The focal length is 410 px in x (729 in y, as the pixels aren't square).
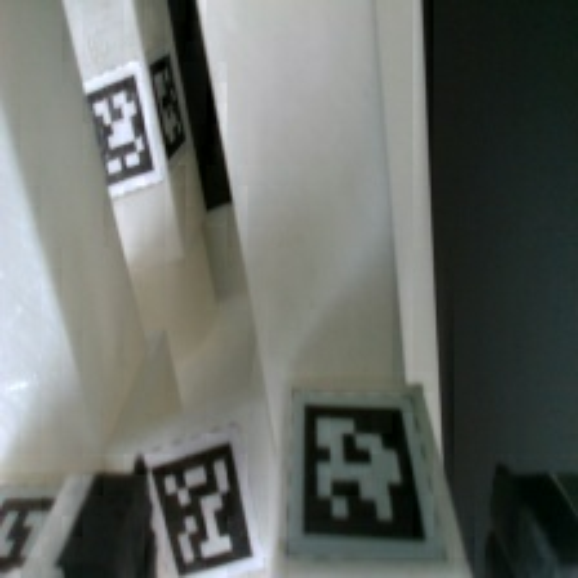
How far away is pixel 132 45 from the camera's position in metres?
0.146

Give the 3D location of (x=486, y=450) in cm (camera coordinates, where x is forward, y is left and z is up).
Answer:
(20.7, -9.8, -4.7)

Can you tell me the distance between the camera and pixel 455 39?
16.6 centimetres

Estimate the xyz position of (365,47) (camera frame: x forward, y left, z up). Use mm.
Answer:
(75, -13, 25)

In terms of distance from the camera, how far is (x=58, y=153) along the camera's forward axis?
0.093 metres

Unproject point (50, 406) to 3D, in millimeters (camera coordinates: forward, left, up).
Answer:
(92, 54, -15)

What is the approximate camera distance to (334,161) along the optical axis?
80 mm

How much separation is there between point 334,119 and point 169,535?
2.72 inches

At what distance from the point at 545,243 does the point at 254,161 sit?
159 millimetres

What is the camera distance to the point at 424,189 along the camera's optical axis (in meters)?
0.157

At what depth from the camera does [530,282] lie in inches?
7.38

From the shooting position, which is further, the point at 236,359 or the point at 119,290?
the point at 236,359

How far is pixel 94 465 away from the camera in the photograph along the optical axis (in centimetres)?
9.5

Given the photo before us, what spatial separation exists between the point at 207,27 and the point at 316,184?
0.026 meters

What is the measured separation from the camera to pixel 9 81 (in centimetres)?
8.0

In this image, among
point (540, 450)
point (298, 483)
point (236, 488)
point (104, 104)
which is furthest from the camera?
point (540, 450)

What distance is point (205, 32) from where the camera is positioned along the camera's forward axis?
0.248 ft

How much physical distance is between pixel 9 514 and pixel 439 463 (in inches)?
3.58

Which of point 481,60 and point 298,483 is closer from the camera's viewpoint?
point 298,483

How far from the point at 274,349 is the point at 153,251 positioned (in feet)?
0.296

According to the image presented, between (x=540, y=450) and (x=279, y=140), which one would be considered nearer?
(x=279, y=140)

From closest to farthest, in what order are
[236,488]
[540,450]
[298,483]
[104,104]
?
[298,483]
[236,488]
[104,104]
[540,450]
